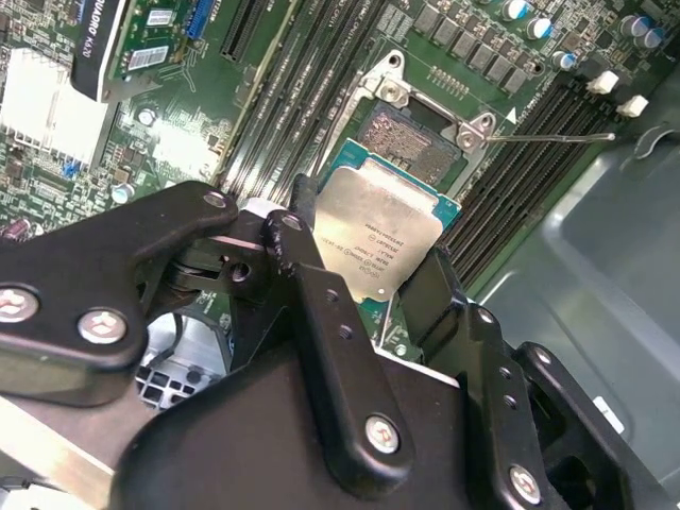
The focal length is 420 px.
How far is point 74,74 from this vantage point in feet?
0.459

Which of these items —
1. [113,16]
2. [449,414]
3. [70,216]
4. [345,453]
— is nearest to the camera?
[345,453]

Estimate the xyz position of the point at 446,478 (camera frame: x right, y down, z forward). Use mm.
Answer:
(18, 37, 69)

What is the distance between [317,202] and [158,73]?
0.126 meters

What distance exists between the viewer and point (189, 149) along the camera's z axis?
220 millimetres

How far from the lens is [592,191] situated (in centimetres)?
22.5

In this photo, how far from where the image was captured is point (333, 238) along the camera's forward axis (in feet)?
0.465

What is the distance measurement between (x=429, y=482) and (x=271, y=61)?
0.622 feet

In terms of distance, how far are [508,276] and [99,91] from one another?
0.733 ft

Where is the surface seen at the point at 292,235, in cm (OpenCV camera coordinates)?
(-1.2, -0.4, 10.6)

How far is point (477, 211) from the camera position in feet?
0.776

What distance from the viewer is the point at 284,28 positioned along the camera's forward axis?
0.192 m

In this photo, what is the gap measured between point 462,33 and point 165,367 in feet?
0.932

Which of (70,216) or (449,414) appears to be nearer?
(449,414)

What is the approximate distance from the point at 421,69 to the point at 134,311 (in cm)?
18.3

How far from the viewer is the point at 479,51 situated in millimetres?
195

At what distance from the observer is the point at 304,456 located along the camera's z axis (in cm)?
6.0

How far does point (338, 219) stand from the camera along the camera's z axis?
139 mm

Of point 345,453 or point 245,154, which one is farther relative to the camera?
point 245,154

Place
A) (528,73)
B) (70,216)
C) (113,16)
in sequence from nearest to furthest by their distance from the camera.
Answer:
(113,16) < (528,73) < (70,216)

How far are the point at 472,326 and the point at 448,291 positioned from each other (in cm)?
1.8

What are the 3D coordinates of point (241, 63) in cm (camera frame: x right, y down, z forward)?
(-4.6, -9.1, 20.0)

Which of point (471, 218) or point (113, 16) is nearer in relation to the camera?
point (113, 16)
